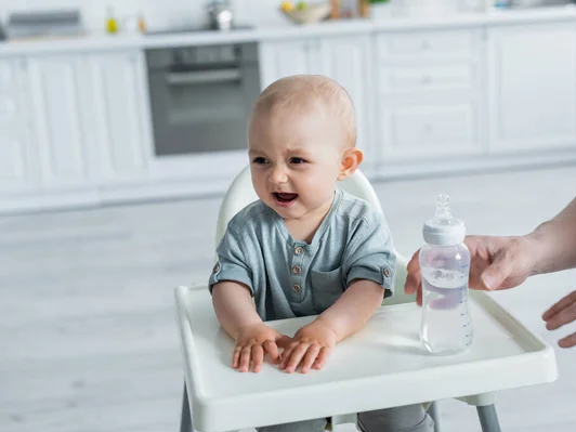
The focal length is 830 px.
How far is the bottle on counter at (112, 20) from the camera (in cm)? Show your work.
Edges: (110, 5), (110, 34)
Actual size ~ 15.9 cm
Size in the image = 34 - 5 = 29 px
Depth = focal length * actual size / size in the image = 830 * 15.9 / 29 = 455.1 cm
